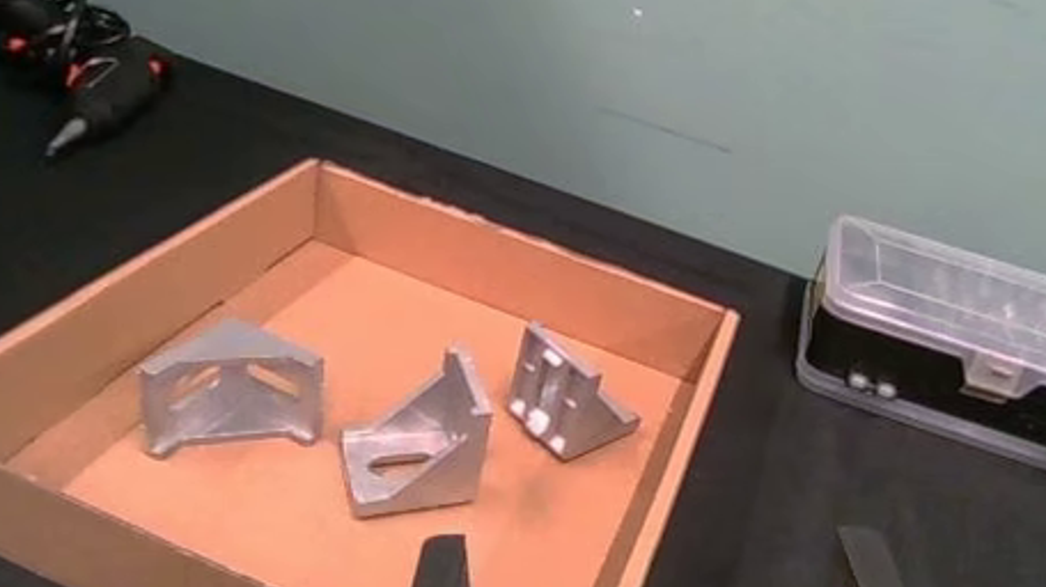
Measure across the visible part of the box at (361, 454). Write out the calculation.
Physical size ≈ 20.1 cm
Endpoints: (20, 326), (649, 562)
Size in pixels = √((649 − 20)² + (562 − 326)²) = 672 px
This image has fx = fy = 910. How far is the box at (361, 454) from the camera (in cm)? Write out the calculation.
Distance = focal length × physical size / size in pixels = 910 × 20.1 / 672 = 27.2 cm
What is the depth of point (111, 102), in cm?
45.9
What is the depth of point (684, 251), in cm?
49.4
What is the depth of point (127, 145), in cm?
45.9
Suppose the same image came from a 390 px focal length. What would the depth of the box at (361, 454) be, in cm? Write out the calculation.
Distance = focal length × physical size / size in pixels = 390 × 20.1 / 672 = 11.7 cm
